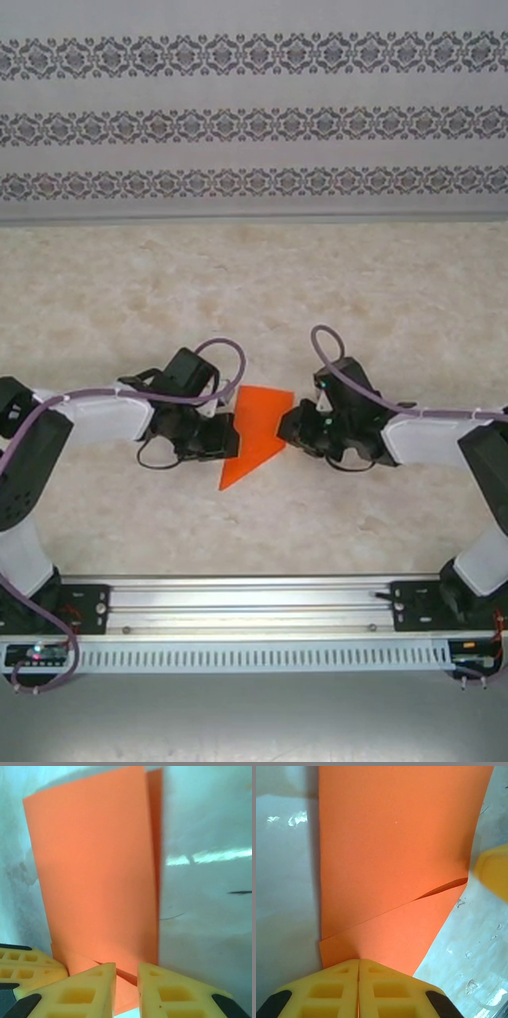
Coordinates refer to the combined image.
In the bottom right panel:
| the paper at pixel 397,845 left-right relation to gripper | right |
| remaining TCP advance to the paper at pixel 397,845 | 2 centimetres |
